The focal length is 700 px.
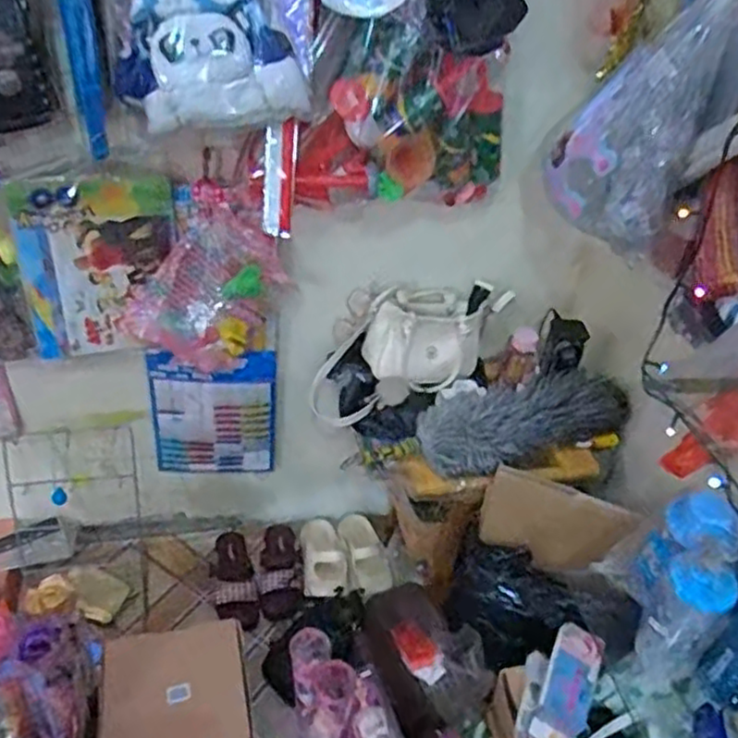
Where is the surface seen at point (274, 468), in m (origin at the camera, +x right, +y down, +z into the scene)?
(-0.217, 0.227, 1.599)

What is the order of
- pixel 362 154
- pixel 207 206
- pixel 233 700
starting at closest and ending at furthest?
pixel 362 154
pixel 207 206
pixel 233 700

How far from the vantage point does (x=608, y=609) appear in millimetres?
1110

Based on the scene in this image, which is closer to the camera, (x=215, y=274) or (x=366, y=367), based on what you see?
(x=215, y=274)

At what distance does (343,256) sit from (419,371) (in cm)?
26.6

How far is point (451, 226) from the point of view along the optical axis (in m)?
1.27

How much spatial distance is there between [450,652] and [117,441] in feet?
2.50

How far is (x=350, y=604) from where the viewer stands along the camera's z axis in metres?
1.51

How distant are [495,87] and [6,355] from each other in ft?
3.10

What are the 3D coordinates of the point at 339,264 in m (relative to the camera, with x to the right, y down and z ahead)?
(-0.053, -0.191, 1.273)

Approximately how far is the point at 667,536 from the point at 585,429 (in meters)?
0.37

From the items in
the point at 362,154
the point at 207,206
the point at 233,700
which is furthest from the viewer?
the point at 233,700

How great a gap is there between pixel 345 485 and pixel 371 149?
0.90 metres

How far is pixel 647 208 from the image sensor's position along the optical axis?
0.96 meters

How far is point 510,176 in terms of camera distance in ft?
4.03

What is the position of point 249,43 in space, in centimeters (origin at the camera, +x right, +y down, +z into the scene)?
(-15.0, -40.8, 87.5)

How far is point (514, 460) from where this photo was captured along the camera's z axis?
121.2cm

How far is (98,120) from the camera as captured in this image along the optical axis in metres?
1.01

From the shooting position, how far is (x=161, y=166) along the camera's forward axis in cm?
109.3

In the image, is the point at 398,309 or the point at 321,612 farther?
the point at 321,612

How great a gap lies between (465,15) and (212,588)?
1.26 metres

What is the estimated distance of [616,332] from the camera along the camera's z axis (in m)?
1.29

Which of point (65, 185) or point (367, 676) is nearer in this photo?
point (65, 185)
